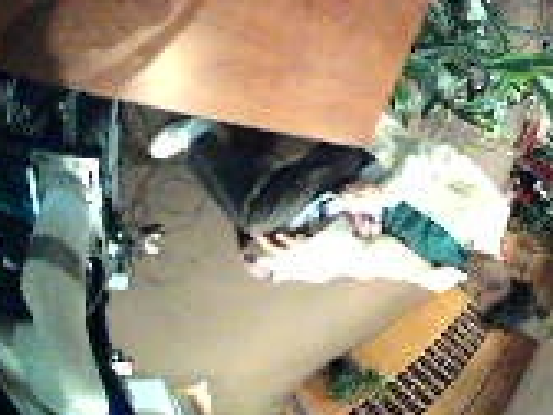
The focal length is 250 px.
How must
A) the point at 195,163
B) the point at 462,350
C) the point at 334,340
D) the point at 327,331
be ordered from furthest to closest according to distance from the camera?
the point at 462,350 > the point at 334,340 > the point at 327,331 > the point at 195,163

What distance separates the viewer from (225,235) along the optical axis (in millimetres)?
1515

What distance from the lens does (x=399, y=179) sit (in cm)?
67.6

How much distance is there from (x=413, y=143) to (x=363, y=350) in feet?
15.005

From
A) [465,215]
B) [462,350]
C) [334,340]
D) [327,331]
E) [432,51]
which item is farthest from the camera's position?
[462,350]

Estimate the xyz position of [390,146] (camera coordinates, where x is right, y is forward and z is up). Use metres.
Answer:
(0.359, 0.723, 0.189)

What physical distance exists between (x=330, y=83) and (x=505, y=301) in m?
0.748

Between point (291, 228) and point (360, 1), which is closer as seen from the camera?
point (360, 1)

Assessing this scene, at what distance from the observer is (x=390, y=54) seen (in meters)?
0.357

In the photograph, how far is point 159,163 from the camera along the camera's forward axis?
1110 millimetres

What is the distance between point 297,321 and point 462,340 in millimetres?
3956

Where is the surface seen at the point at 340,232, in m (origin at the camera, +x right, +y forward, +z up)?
(0.194, 0.775, -0.082)

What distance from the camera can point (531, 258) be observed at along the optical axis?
4.262 metres

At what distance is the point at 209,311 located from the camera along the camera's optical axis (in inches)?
73.25

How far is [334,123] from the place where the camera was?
0.412m

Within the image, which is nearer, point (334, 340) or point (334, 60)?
point (334, 60)

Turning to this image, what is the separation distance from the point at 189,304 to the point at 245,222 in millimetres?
1290

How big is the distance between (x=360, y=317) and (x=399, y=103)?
3.366 meters

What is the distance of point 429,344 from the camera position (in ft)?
13.133

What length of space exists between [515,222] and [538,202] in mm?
1452

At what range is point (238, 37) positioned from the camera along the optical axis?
27.9 cm

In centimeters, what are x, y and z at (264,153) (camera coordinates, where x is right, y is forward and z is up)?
(-6.3, 124.5, 26.2)
